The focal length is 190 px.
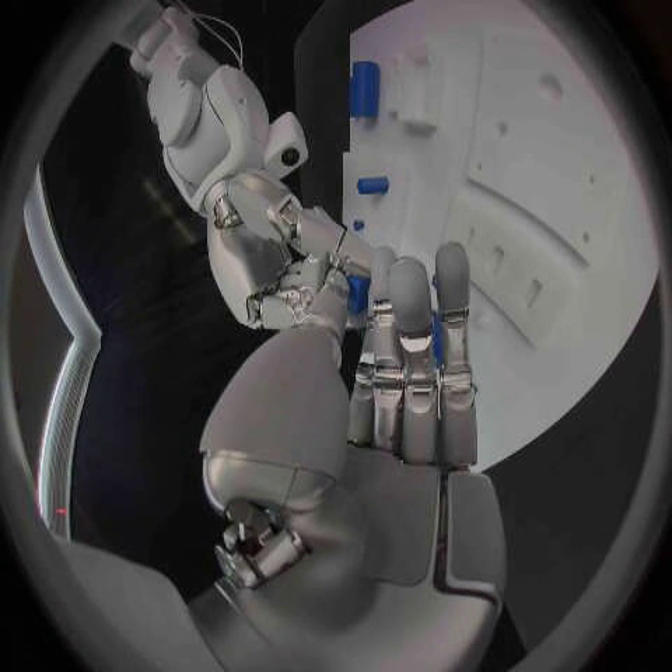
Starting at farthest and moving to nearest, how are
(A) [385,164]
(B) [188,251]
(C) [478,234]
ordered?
(B) [188,251]
(A) [385,164]
(C) [478,234]

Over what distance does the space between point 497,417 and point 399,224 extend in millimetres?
198

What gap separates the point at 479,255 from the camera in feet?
0.42

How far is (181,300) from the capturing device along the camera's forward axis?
1.02 meters

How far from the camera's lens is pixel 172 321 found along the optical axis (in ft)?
3.01

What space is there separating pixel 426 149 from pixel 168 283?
1.54m

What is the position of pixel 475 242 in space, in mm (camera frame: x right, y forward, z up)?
(112, 128, 62)

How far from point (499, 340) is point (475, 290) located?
0.04 metres

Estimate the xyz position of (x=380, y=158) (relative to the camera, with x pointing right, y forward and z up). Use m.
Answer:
(0.050, 0.192, 0.174)

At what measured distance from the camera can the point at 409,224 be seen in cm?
18.9

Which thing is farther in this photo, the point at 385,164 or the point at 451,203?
the point at 385,164

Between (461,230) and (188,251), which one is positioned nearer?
(461,230)

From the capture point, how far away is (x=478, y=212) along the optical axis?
117 millimetres

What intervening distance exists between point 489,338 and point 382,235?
6.41 inches

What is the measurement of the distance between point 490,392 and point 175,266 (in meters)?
1.58

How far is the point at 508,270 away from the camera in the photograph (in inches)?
4.25

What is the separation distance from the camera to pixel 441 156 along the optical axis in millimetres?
126

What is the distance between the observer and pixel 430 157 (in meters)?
0.14

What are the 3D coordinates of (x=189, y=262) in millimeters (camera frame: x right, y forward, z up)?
(-1030, 1056, 416)

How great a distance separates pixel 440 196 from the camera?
0.472 ft

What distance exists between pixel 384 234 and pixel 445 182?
106mm

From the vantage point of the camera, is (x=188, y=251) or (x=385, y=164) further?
(x=188, y=251)

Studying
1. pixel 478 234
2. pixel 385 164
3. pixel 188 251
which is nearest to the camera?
pixel 478 234
